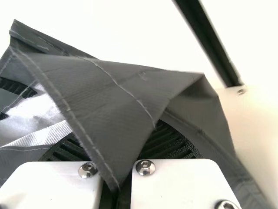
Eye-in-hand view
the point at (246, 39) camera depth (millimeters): 305
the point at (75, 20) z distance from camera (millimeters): 390
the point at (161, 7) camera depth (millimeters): 301
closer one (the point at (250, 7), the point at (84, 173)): point at (84, 173)
